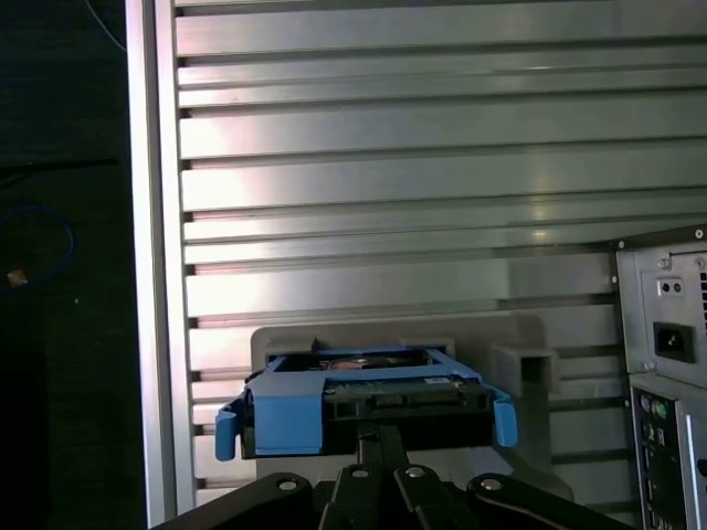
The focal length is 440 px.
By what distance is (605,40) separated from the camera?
0.34m

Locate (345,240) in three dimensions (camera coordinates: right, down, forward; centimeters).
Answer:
(-0.7, -2.3, 33.0)

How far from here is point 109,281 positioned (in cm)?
111.1

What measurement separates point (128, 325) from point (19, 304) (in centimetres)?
29.0

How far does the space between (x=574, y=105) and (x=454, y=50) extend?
10.3cm

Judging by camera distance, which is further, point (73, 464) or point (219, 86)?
point (73, 464)

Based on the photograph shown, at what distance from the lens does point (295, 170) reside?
0.33 m

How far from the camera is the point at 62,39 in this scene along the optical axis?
1155mm

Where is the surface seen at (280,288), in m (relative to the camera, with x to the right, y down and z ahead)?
(-0.055, 0.014, 0.327)

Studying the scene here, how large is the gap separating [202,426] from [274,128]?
231 millimetres

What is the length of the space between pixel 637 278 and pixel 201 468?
0.35 m

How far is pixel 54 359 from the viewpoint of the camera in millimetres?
1101

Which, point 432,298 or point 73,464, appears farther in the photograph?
point 73,464

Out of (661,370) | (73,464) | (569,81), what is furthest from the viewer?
(73,464)

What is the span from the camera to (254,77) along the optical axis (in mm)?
331

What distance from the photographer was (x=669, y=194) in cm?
33.7

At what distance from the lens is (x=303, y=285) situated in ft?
1.08

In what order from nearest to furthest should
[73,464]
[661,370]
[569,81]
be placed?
[661,370] → [569,81] → [73,464]

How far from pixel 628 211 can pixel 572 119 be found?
3.27 inches

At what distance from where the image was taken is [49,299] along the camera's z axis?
1.11 meters

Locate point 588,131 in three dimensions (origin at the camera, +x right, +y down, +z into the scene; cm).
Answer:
(18.2, -10.8, 33.7)

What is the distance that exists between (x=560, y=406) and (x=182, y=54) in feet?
1.29

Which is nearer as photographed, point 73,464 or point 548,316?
point 548,316
